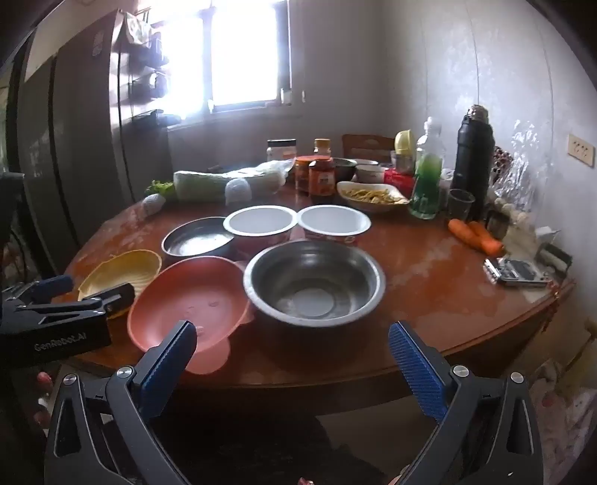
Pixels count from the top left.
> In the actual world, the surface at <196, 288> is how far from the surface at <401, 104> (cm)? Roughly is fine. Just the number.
156
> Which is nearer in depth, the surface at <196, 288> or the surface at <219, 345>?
surface at <219, 345>
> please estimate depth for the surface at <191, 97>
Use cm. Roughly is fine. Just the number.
122
